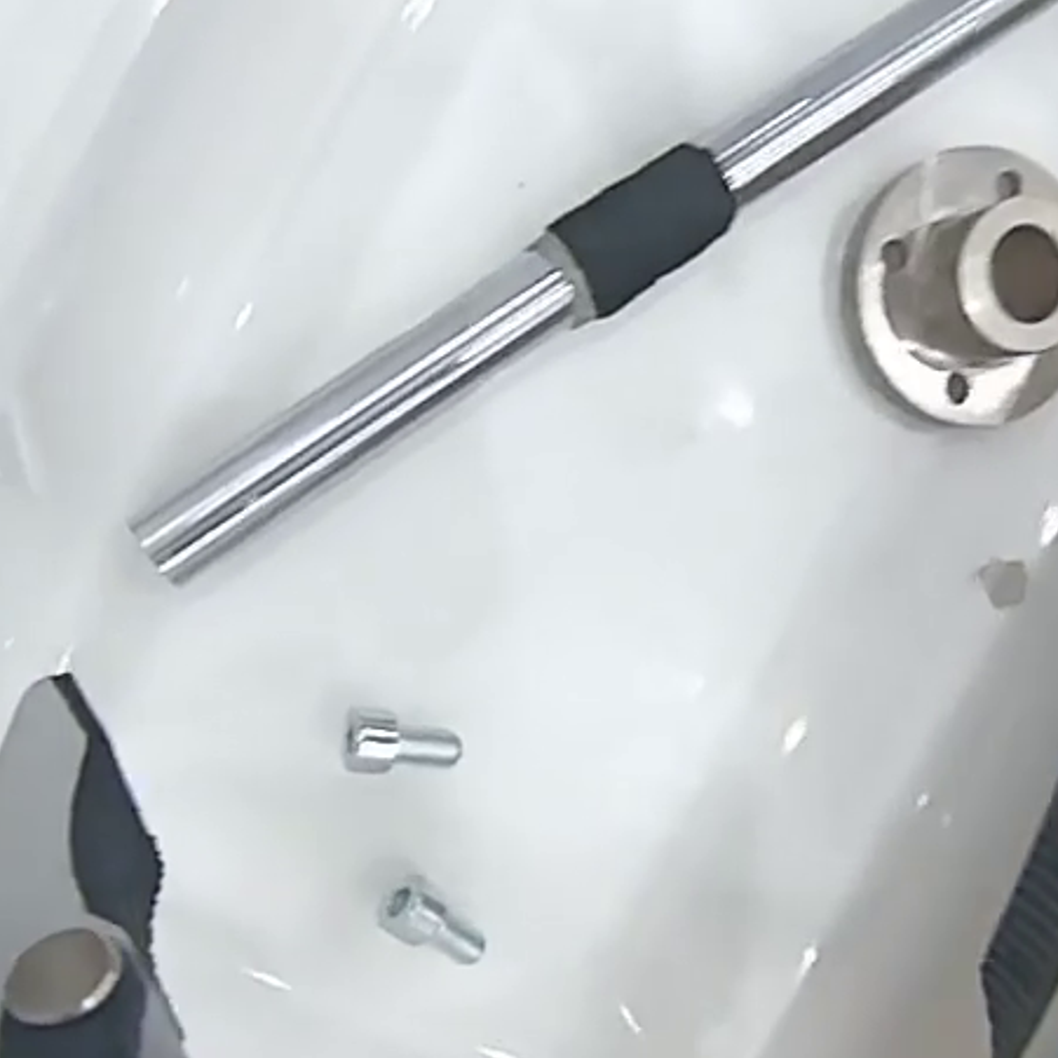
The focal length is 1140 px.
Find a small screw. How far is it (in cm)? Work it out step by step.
Position in the image: (378, 744)
Endpoints: (343, 741), (460, 741)
Apparent size = 460 - 343 = 117 px
Real size ≈ 2.2 cm
Distance from the camera = focal length * real size / apparent size = 1140 * 2.2 / 117 = 21.4 cm
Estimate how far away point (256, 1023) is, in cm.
22.0
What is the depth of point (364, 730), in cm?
21.9
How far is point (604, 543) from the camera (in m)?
0.230
